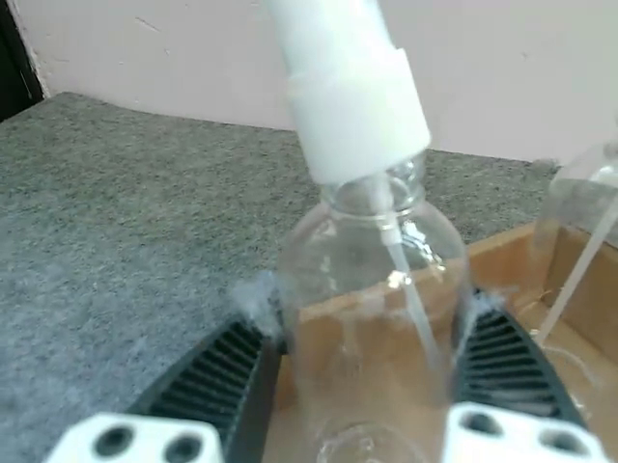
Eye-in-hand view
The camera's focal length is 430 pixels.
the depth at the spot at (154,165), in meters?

Its depth is about 0.317 m.

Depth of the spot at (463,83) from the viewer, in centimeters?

Approximately 27.3 cm.

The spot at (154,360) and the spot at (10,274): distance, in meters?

Roughly 0.109 m in a straight line.

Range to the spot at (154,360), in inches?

Looks like 7.1 in.

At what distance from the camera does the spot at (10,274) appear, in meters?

Estimated at 0.229 m.

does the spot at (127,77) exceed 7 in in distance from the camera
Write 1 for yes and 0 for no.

1

